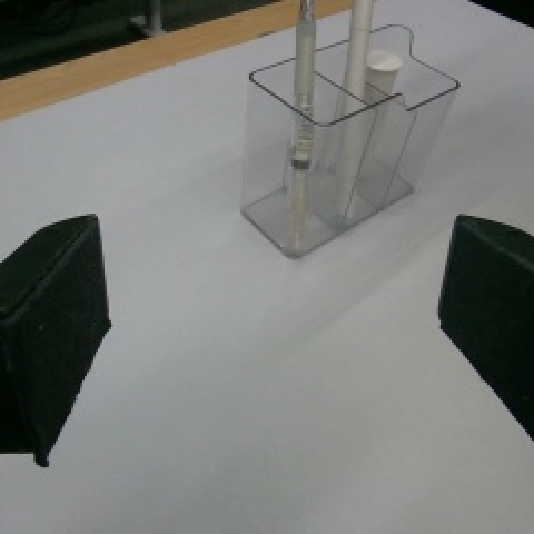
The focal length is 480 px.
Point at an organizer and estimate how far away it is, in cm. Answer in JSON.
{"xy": [303, 203], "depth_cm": 28.0}
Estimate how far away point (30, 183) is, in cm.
35.3
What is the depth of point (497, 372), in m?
0.090
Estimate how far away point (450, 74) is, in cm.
48.5
